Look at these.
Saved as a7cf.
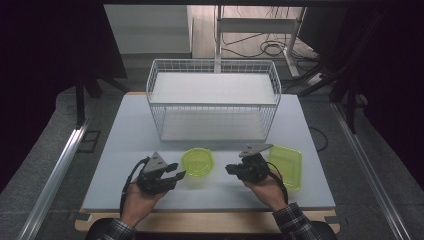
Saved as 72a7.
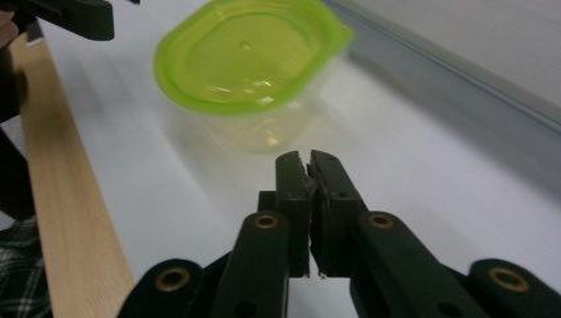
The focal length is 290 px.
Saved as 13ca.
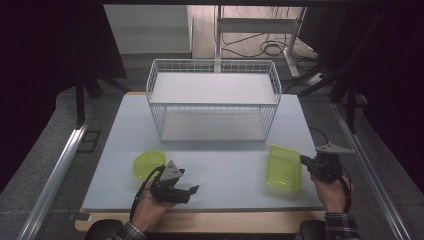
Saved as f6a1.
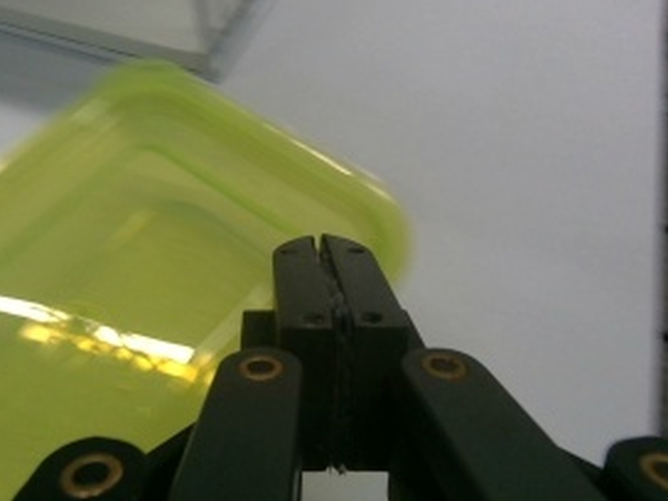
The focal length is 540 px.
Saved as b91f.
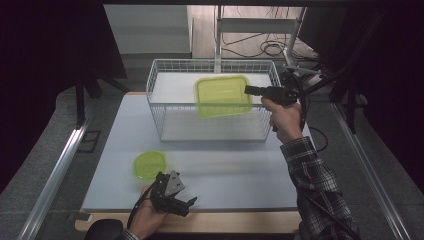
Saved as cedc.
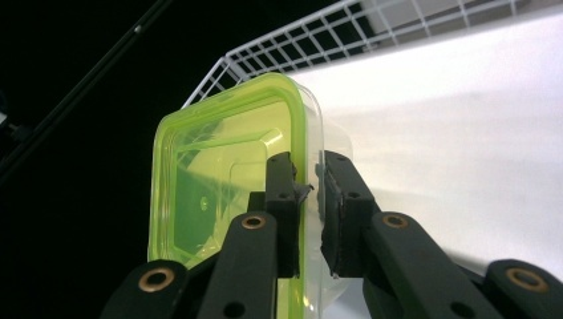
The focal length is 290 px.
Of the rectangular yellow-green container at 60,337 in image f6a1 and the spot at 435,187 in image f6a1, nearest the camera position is the rectangular yellow-green container at 60,337 in image f6a1.
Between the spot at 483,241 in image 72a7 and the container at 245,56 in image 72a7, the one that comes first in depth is the spot at 483,241 in image 72a7.
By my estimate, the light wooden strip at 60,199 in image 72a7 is 204 mm from the camera.
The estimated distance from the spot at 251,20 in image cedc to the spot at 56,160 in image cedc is 931 mm.
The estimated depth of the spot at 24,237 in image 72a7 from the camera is 302 mm.
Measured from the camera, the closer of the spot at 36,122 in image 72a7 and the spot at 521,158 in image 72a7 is the spot at 521,158 in image 72a7.
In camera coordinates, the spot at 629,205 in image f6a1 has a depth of 225 mm.
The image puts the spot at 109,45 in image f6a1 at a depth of 225 mm.
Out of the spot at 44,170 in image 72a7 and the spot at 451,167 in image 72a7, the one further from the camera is the spot at 44,170 in image 72a7.
